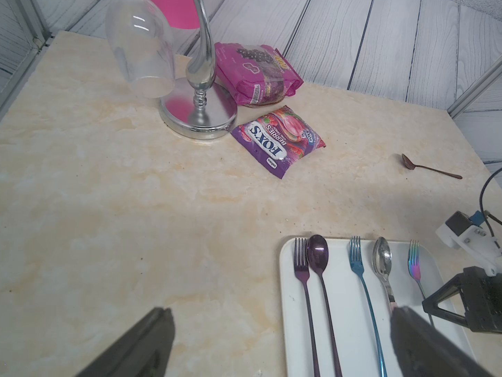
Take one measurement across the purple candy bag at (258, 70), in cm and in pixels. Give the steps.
Physical span ≈ 12.9 cm
Edge pixels: (257, 105), (259, 46)
Apparent span = √((259 - 257)² + (105 - 46)²) = 59 px
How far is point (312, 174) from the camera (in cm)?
45.5
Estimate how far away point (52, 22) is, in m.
0.470
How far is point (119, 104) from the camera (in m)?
0.406
